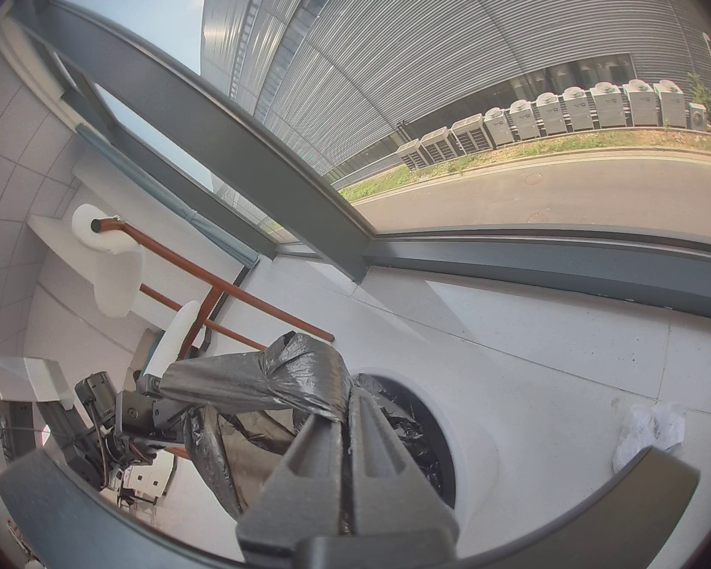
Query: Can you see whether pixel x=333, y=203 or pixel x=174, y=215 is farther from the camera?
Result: pixel x=174, y=215
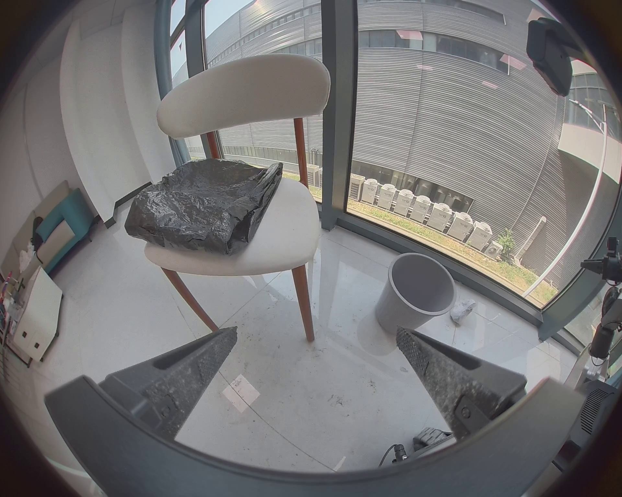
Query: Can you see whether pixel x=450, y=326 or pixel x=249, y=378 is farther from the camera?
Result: pixel x=450, y=326
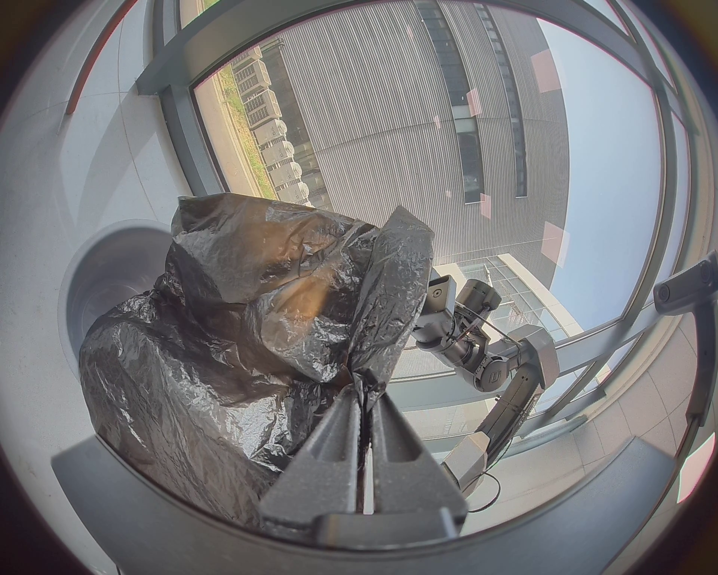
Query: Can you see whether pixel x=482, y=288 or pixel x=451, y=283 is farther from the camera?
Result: pixel x=482, y=288
